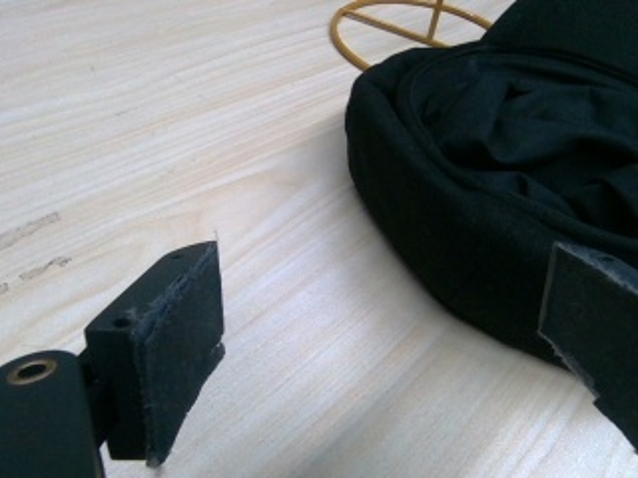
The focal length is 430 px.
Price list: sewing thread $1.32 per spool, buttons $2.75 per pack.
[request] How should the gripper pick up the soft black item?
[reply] Gently pinch its fabric edge.
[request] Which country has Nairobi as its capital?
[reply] Kenya
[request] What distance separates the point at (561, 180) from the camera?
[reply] Around 19.9 cm.
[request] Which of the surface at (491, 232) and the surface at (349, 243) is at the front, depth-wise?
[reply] The surface at (491, 232).
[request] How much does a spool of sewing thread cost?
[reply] $1.32 per spool
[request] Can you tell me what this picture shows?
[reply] A gripper's two dark, worn fingers reach over a pale wood-grain surface, with a black fabric item and part of a yellow-orange ring-shaped object beyond them.
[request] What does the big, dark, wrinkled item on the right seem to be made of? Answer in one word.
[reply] Fabric
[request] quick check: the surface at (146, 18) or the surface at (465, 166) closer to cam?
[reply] The surface at (465, 166).
